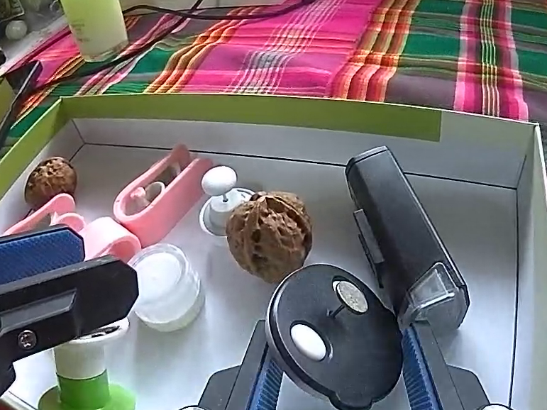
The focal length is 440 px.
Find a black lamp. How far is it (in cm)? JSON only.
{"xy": [404, 237], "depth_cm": 13.1}
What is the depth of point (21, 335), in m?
0.077
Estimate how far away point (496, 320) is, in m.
0.138
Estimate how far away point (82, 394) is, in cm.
10.6
